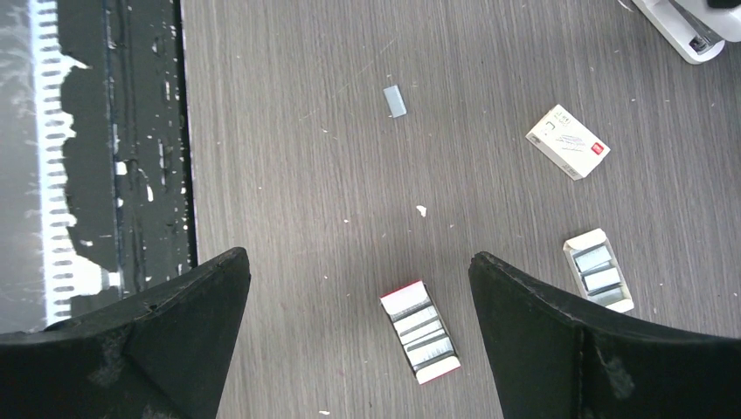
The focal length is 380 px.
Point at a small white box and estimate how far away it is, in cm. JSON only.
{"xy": [559, 135], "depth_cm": 29.3}
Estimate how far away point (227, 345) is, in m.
0.127
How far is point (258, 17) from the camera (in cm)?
32.3
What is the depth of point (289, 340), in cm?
31.2
